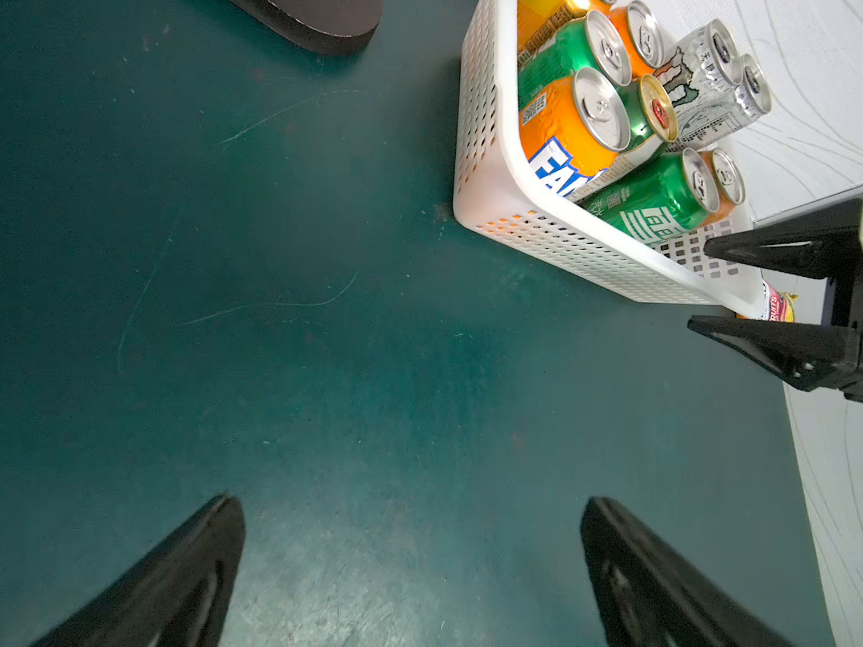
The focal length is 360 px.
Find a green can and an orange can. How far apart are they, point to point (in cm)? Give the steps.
Green can: pixel (658, 203), depth ≈ 28.6 cm
Orange can: pixel (575, 126), depth ≈ 21.9 cm
Gap across the image ≈ 9.8 cm
Depth gap = 28.6 - 21.9 = 6.7 cm
Distance = √(gap across the image² + depth gap²) = √(9.8² + 6.7²) = 11.9 cm
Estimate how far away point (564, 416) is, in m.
0.33
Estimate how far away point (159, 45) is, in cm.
21.3
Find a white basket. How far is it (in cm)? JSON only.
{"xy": [507, 207], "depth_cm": 24.9}
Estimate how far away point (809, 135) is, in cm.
54.0
